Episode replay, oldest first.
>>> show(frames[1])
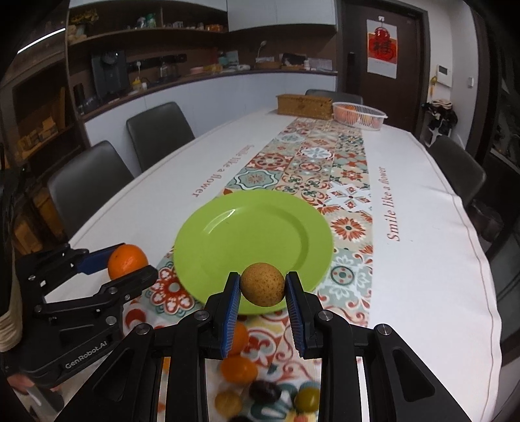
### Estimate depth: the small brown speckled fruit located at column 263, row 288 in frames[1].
4.0 in

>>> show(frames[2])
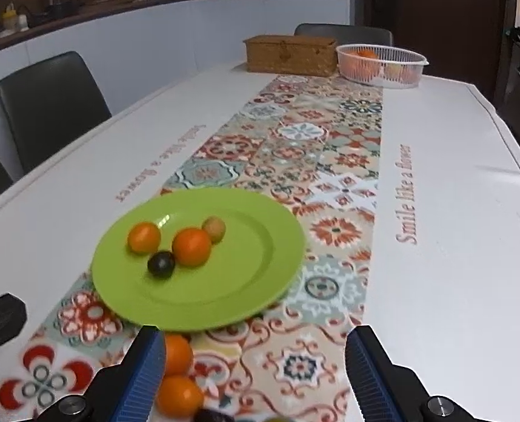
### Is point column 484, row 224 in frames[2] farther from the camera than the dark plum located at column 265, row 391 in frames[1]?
Yes

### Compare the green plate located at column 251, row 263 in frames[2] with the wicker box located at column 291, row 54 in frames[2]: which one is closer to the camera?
The green plate

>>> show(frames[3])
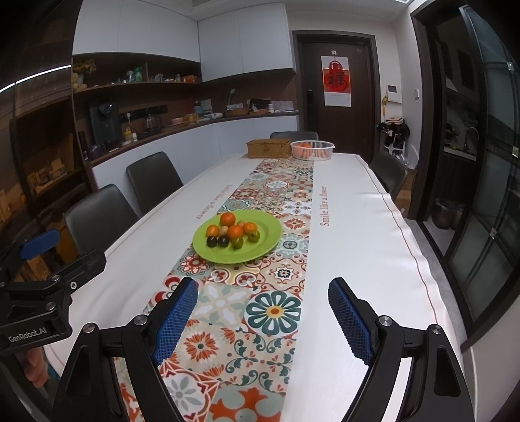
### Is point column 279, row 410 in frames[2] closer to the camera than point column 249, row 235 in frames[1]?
Yes

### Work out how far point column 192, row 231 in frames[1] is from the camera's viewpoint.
11.2 in

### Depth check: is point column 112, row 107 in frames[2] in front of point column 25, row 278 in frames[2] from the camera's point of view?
No

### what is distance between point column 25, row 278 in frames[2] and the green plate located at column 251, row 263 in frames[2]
10.3 in

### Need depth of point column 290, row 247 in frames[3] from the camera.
17.7 in

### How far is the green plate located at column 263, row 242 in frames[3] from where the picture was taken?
17.9 in

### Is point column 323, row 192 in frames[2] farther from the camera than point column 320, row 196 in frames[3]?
No

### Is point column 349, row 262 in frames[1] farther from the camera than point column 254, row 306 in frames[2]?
No

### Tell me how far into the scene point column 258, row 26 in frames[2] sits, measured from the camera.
73.6 in

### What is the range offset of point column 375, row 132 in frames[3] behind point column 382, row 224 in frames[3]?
56.2 in

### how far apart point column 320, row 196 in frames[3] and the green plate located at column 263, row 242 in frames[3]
12.2 in

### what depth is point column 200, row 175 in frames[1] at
17.6 in

